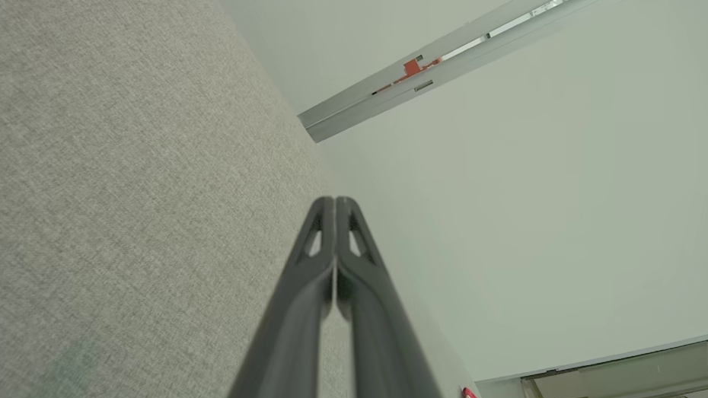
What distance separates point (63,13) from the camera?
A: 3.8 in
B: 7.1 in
B
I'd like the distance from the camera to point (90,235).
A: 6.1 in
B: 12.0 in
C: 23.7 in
A
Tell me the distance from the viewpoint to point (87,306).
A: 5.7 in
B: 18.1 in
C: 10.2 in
A
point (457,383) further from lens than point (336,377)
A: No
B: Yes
B
